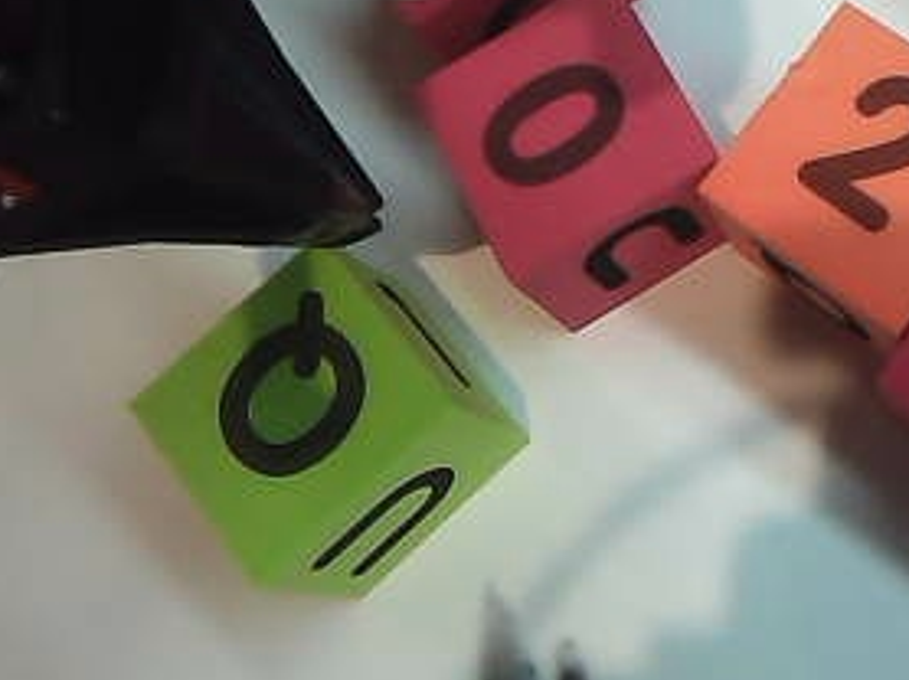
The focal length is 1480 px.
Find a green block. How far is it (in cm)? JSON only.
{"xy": [328, 426], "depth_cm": 29.7}
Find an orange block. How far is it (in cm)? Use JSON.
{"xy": [874, 165], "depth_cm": 29.3}
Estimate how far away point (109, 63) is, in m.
0.201
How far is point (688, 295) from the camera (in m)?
0.343
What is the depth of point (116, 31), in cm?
20.4
